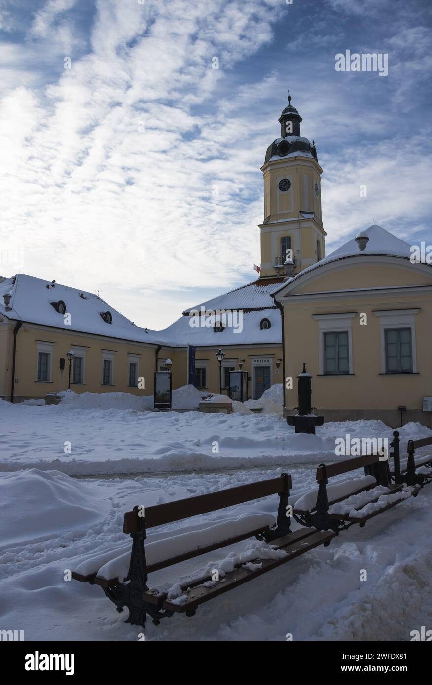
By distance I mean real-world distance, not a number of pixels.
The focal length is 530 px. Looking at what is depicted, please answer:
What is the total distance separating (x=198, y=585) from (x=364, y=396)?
14998 millimetres

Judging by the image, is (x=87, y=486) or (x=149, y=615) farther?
(x=87, y=486)

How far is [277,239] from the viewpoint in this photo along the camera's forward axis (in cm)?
4216

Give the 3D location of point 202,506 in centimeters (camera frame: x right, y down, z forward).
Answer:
(-10, 121, 393)

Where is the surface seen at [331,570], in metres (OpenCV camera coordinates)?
(0.97, 1.92, 4.46)

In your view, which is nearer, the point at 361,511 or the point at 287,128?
the point at 361,511

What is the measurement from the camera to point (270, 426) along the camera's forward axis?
1517 cm

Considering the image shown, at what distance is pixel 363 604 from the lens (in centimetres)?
371

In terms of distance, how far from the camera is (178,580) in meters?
4.23

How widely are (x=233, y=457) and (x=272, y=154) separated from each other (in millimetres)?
36885

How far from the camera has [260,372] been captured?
32.4m

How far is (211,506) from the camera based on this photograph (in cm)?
402

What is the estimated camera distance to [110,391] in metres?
30.6

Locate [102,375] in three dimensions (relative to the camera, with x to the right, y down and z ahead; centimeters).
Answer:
(-645, 190, 3023)

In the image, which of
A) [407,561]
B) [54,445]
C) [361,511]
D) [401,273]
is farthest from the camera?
[401,273]

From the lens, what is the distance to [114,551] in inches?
157

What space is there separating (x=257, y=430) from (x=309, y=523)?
919cm

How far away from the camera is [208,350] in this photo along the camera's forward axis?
34219 millimetres

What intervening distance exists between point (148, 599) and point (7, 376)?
2286cm

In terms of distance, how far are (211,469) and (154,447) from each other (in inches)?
81.5

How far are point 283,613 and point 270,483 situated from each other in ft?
4.19
